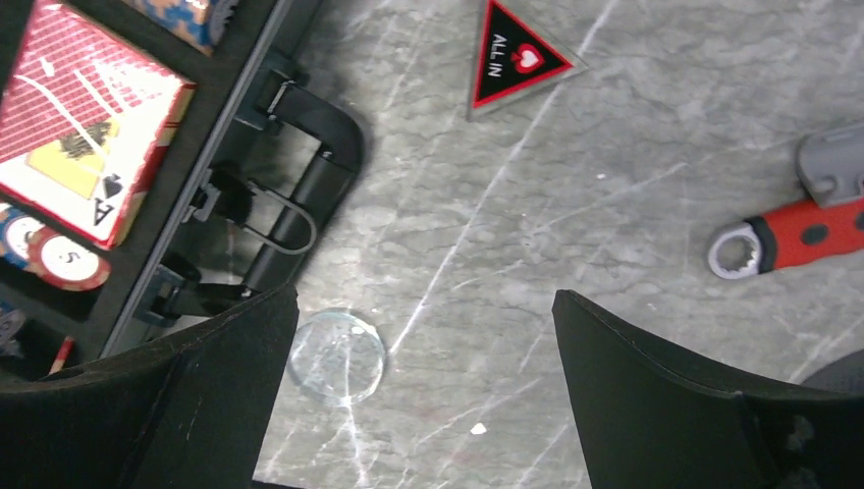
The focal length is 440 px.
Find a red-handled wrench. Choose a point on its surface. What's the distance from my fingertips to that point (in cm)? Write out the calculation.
Where the fingertips would meet: pixel (422, 298), depth: about 14.9 cm
Red-handled wrench: pixel (802, 233), depth: about 23.9 cm
Ahead = object depth - fingertip depth = 23.9 - 14.9 = 9.0 cm
Right of the fingertips: about 20.4 cm
Down from the fingertips: about -2.3 cm
Straight-line distance = sqrt(ahead^2 + right^2 + down^2) = sqrt(9.0^2 + 20.4^2 + (-2.3)^2) = 22.4 cm
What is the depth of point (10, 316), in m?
0.231
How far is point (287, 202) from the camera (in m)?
0.234
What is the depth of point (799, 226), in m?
0.239
